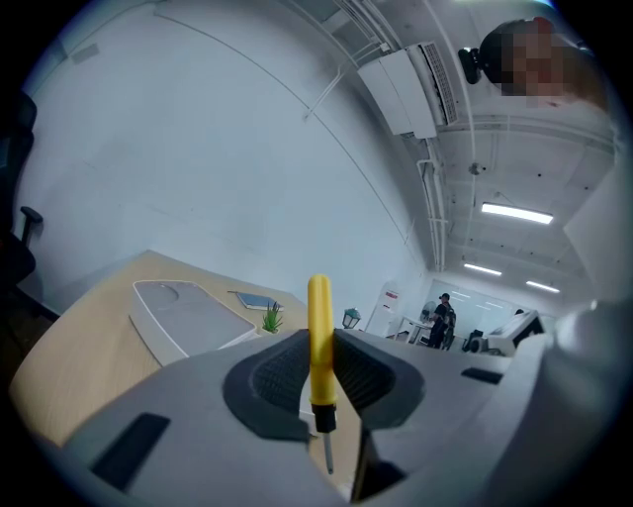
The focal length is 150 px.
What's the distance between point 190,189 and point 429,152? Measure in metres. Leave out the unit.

2.40

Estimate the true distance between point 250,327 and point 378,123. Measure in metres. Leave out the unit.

2.42

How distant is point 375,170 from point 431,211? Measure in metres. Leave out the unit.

1.55

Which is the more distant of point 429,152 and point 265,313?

point 429,152

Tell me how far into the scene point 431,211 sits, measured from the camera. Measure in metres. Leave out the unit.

2.30

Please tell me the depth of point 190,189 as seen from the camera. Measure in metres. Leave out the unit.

0.62

